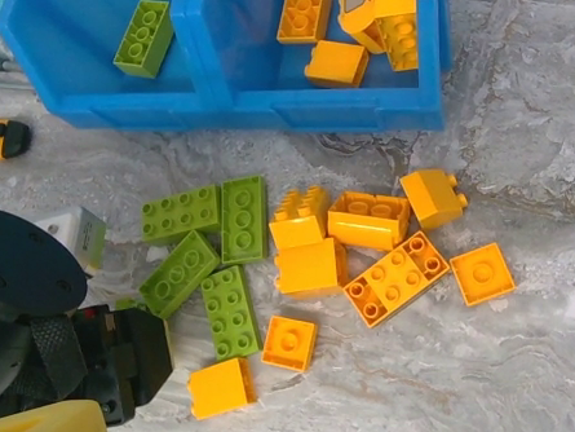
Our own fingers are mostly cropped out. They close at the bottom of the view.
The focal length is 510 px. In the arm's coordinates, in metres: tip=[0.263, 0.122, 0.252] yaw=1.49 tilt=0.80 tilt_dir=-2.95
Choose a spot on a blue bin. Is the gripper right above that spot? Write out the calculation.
Blue bin: pixel (308, 111)
Where the gripper would land: (457, 402)
Gap right in the picture: about -0.077 m
Gap up in the picture: about 0.185 m
Picture right, in the arm's axes = (cos(yaw), sin(yaw)) = (cos(1.49), sin(1.49)) = (0.081, 0.997)
Picture up, in the arm's axes = (-sin(yaw), cos(yaw)) = (-0.997, 0.081)
Move = gap right * picture right + gap up * picture up = -0.077 * (0.081, 0.997) + 0.185 * (-0.997, 0.081) = (-0.191, -0.062) m
Target = tip + move = (0.263, 0.122) + (-0.191, -0.062) = (0.072, 0.060) m
Length of the move = sqrt((-0.191)^2 + (-0.062)^2) = 0.201 m
Lined up (within 0.02 m)? 0.201 >= 0.02, so no
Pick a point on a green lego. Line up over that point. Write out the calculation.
Green lego: pixel (144, 35)
Where the gripper would land: (457, 402)
Gap right in the picture: about -0.236 m
Gap up in the picture: about 0.303 m
Picture right, in the arm's axes = (cos(yaw), sin(yaw)) = (cos(1.49), sin(1.49)) = (0.081, 0.997)
Picture up, in the arm's axes = (-sin(yaw), cos(yaw)) = (-0.997, 0.081)
Move = gap right * picture right + gap up * picture up = -0.236 * (0.081, 0.997) + 0.303 * (-0.997, 0.081) = (-0.321, -0.211) m
Target = tip + move = (0.263, 0.122) + (-0.321, -0.211) = (-0.058, -0.089) m
Length of the move = sqrt((-0.321)^2 + (-0.211)^2) = 0.384 m
Lined up before the move (within 0.02 m)? 0.384 >= 0.02, so no
